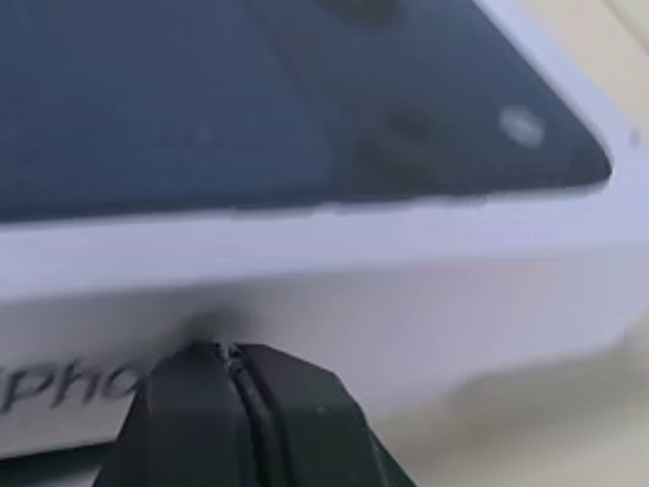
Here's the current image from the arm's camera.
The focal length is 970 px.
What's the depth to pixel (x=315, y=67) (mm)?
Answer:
130 millimetres
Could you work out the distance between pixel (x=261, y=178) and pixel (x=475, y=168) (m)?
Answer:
0.034 metres
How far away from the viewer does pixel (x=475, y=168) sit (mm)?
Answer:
129 millimetres
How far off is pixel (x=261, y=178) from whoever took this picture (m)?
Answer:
0.107 metres
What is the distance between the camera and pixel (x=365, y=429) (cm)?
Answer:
7.6 centimetres
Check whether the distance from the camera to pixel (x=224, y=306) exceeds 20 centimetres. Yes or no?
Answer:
no
